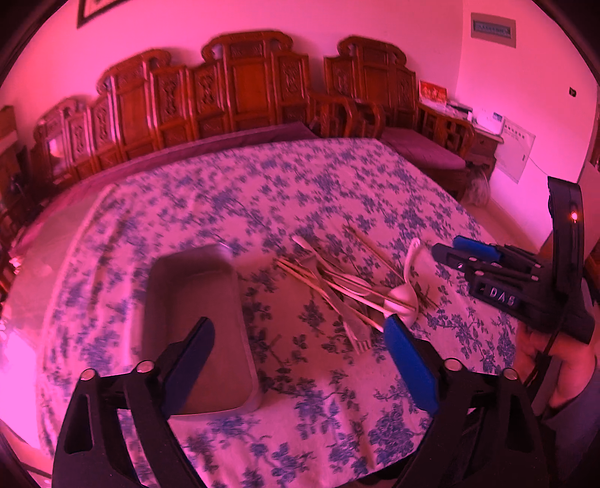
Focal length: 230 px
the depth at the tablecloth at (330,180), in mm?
512 millimeters
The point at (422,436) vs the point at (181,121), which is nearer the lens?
The point at (422,436)
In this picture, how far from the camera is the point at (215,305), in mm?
287 millimeters
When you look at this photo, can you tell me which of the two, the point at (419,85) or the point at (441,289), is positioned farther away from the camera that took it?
The point at (419,85)
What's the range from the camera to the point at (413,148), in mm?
949 millimeters
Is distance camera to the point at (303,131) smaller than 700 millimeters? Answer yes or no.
No
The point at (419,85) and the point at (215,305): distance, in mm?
1857 millimeters
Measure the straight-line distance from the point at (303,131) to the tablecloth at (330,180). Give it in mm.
749 millimeters
